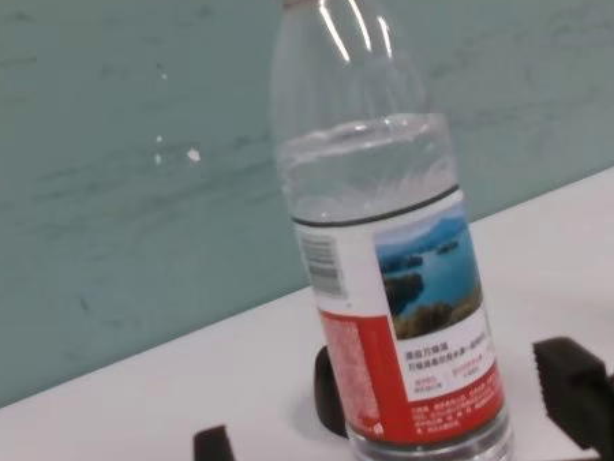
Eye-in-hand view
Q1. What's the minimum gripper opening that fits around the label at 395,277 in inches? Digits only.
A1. 2.3

